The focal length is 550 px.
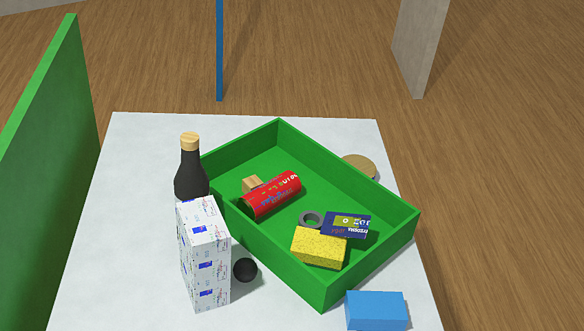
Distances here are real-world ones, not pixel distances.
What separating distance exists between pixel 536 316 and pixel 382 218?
1311mm

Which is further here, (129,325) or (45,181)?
(45,181)

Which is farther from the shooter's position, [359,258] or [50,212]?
[50,212]

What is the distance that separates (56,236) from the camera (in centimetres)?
103.4

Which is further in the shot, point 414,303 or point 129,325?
point 414,303

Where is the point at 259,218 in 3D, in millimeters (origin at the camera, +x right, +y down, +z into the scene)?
(-63, 103, 1059)

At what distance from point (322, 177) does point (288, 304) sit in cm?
33.2

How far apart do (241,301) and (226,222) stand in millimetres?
160

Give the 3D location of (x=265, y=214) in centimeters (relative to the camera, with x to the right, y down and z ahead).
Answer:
(-5.1, 9.3, 104.9)

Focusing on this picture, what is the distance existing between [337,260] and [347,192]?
208mm

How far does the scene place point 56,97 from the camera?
3.330 ft

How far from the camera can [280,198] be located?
1057 millimetres

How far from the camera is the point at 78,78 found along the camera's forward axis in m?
1.16

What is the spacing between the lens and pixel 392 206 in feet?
3.44

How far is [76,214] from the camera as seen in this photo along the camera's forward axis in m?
1.17

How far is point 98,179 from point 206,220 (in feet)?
1.29

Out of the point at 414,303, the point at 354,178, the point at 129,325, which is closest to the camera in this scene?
the point at 129,325

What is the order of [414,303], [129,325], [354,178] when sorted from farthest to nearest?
[354,178]
[414,303]
[129,325]

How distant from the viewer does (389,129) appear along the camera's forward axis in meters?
2.90

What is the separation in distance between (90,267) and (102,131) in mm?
1870

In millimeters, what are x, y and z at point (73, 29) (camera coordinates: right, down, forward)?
(-446, -278, 1116)

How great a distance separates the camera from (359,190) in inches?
43.23

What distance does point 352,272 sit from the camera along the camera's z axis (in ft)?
2.98
